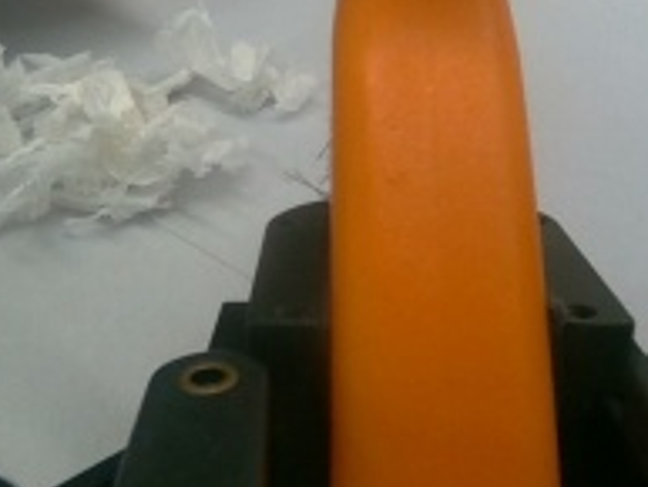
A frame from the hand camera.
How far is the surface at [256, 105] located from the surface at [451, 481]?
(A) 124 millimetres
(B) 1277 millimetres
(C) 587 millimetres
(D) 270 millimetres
(D)

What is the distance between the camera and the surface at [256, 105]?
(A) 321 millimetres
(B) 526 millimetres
(A)

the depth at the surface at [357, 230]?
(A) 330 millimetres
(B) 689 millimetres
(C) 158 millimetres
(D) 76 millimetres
(D)

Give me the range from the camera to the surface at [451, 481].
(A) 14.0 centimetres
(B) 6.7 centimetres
(B)

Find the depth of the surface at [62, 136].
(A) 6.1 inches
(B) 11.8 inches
(B)

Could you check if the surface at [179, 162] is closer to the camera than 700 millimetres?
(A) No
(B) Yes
(B)

